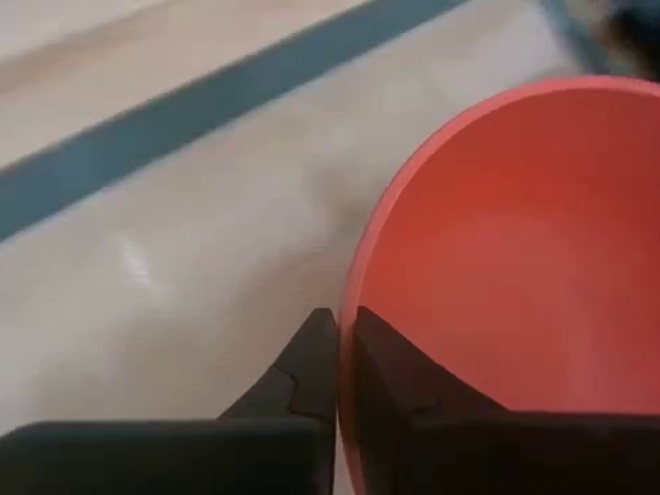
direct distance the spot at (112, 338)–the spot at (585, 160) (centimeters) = 17.4
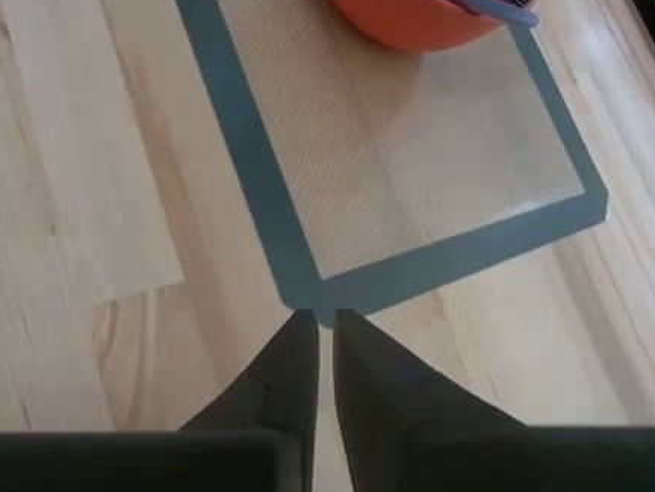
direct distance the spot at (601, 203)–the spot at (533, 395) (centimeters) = 17.5
